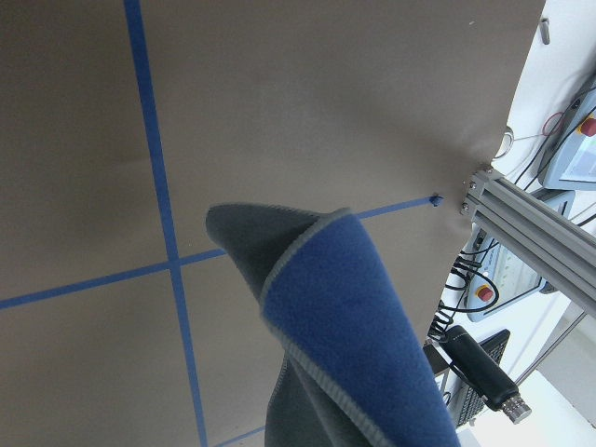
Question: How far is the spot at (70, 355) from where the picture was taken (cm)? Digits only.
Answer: 43.8

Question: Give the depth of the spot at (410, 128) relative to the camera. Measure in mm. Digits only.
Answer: 459

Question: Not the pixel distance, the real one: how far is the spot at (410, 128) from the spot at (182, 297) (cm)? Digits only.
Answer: 30.0

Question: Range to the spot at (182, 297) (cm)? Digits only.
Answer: 45.9

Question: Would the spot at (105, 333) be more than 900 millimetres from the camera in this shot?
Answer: No.

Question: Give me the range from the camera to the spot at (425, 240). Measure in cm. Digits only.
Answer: 59.0

